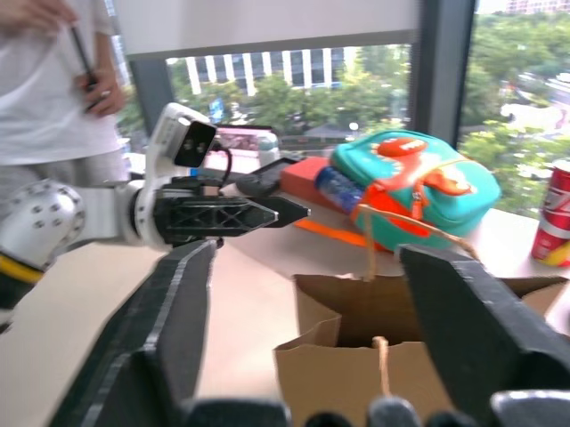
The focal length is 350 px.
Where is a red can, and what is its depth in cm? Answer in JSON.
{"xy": [550, 248], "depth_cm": 47.0}
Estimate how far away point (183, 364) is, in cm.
6.9
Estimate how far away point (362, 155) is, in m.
0.587
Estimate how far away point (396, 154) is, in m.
0.587
